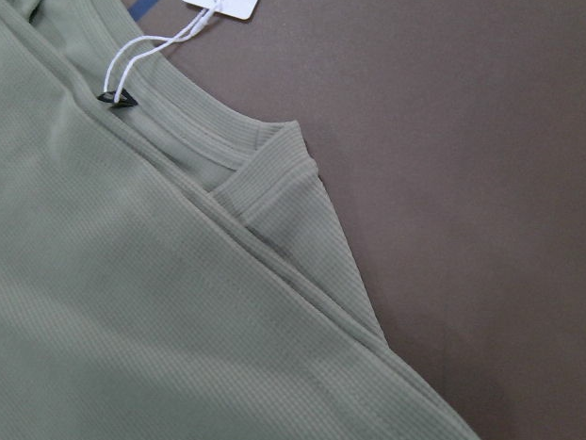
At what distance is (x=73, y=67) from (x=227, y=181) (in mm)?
111

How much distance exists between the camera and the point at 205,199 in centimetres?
20.0

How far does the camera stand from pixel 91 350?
199 mm

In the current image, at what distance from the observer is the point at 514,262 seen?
0.558 ft

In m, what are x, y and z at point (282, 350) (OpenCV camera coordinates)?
(-0.004, 0.054, 0.180)

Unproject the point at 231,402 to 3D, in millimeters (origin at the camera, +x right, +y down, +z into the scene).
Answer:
(-25, 75, 179)

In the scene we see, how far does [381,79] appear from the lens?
19.5 cm

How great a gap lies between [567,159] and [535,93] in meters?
0.030

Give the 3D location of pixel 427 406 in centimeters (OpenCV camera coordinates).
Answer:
(4.8, 6.7, 15.7)

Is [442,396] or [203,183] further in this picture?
[203,183]

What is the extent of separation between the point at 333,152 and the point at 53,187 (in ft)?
0.466

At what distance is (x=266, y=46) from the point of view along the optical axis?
0.210m

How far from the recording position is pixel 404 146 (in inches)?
7.39

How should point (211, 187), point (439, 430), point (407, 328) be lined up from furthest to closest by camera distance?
1. point (211, 187)
2. point (407, 328)
3. point (439, 430)

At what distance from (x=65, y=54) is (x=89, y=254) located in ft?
0.367

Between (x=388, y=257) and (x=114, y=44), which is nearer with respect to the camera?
(x=388, y=257)

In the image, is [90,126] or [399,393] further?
[90,126]

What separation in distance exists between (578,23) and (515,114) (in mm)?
48

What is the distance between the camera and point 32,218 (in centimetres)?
21.8

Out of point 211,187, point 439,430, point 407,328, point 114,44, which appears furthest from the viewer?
point 114,44

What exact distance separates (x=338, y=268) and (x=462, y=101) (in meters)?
0.089

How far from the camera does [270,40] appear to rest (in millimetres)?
210

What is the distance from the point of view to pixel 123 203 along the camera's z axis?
0.210m
